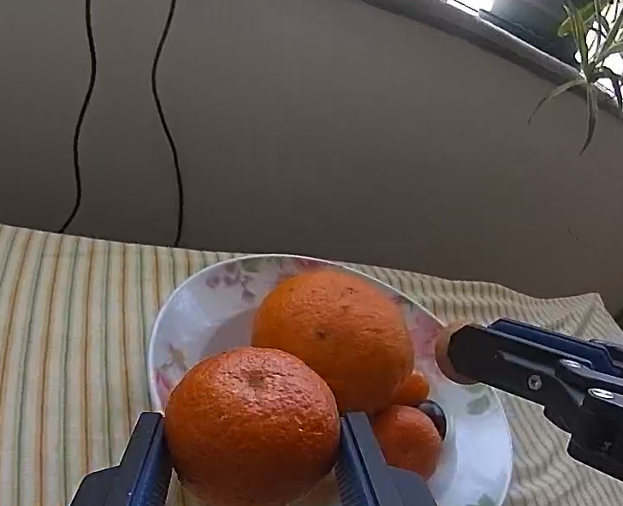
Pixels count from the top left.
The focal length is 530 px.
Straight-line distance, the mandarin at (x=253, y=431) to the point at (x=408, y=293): 28.1 centimeters.
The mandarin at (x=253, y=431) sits 9.8 centimeters from the camera.
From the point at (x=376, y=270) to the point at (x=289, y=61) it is 19.1 centimeters.
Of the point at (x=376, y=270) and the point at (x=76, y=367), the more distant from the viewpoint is the point at (x=376, y=270).
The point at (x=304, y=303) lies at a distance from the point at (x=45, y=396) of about 11.7 centimeters.
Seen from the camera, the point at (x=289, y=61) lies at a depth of 42.3 centimeters.
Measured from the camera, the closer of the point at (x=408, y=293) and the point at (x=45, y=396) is the point at (x=45, y=396).
